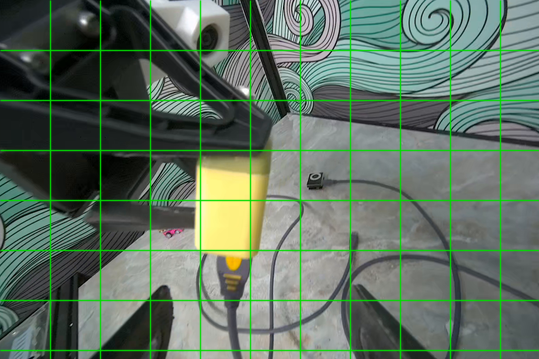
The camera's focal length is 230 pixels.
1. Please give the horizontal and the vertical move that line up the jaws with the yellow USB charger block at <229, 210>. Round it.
Shift it 1 cm left and 4 cm up.
